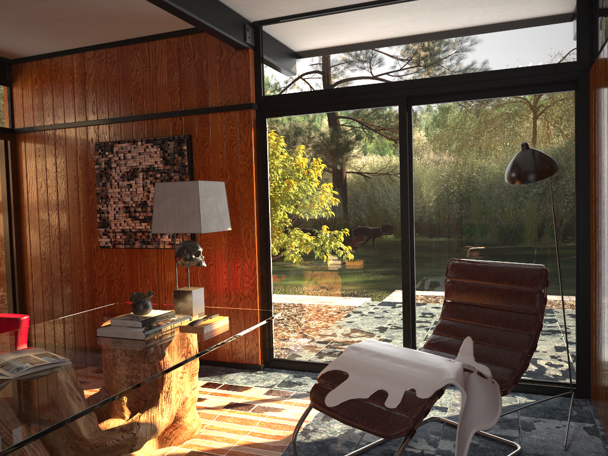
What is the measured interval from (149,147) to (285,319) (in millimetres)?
1699

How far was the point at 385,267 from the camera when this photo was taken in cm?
362

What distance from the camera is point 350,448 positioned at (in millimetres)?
2636

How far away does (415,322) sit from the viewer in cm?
360

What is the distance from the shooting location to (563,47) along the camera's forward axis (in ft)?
10.3

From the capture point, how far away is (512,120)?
3.32 metres

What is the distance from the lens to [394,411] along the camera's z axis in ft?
6.71

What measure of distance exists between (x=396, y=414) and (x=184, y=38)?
10.5ft

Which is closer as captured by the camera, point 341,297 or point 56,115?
point 341,297

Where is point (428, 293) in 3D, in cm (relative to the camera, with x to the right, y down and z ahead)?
(84, 44, 357)

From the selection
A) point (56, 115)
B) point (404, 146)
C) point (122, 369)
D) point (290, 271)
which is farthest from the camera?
point (56, 115)

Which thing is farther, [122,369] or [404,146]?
[404,146]

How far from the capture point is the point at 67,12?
141 inches

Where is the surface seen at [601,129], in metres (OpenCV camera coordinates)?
(1.53, -0.51, 2.72)

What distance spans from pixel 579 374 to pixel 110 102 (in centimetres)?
394

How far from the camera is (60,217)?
15.0 ft

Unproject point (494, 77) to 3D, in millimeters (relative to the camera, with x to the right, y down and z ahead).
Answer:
(1187, -939, 3283)

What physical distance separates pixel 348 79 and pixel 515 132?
1.15 m

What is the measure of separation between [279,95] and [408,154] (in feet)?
3.38

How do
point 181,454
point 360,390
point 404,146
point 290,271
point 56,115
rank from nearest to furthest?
point 360,390, point 181,454, point 404,146, point 290,271, point 56,115

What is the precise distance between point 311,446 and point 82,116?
10.8 ft

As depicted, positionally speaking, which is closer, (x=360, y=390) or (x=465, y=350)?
(x=360, y=390)

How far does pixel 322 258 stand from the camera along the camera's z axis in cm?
379
